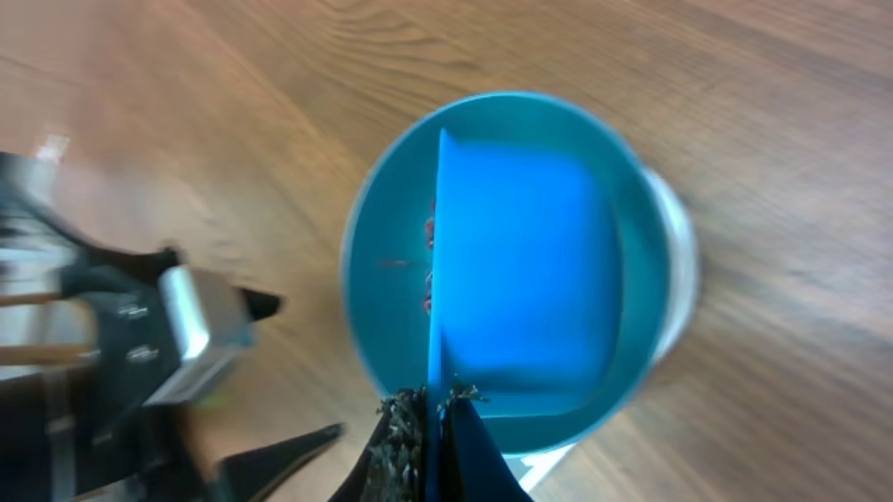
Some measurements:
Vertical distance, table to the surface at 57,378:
21 cm.
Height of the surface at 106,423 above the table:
20 cm.
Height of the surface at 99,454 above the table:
20 cm.
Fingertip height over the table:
21 cm.
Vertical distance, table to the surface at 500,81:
0 cm.
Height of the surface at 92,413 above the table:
20 cm.
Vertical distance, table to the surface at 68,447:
21 cm.
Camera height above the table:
29 cm.
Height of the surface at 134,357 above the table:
20 cm.
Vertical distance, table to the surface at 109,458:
20 cm.
